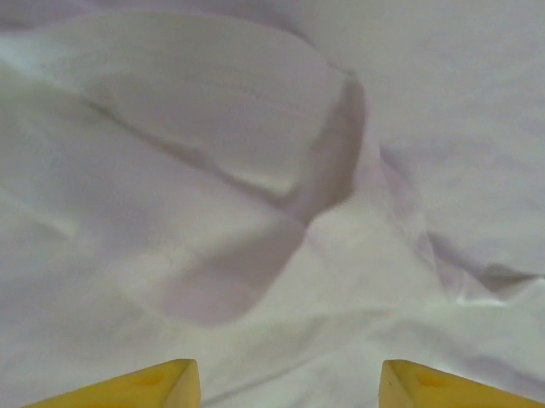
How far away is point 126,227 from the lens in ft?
0.496

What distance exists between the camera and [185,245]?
0.518 feet

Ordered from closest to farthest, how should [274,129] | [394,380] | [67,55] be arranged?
[394,380] → [67,55] → [274,129]

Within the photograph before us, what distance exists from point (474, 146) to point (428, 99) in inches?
1.27

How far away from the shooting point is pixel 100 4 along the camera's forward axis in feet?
0.458

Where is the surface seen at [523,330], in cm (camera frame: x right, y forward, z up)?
(13.2, 21.1, -6.7)

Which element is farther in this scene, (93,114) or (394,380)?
(93,114)

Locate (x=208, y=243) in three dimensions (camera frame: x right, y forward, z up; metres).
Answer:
(-0.025, 0.160, -0.015)

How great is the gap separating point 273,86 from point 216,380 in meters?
0.119

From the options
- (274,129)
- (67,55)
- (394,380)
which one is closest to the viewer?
(394,380)

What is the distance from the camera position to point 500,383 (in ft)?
0.684

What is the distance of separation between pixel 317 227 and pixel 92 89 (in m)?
0.097

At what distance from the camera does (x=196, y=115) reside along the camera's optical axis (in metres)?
0.152

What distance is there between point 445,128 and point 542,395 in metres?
0.159

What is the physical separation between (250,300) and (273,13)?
0.109m

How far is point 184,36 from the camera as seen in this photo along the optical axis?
5.82 inches

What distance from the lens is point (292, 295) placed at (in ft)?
0.566

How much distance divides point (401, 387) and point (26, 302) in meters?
0.131

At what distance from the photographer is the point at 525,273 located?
0.674 ft

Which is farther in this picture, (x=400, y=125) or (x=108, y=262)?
(x=400, y=125)

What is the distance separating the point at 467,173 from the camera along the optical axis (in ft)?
0.615

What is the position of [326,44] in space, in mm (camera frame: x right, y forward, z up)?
(21, 161, 61)

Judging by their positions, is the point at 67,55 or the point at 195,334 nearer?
the point at 67,55
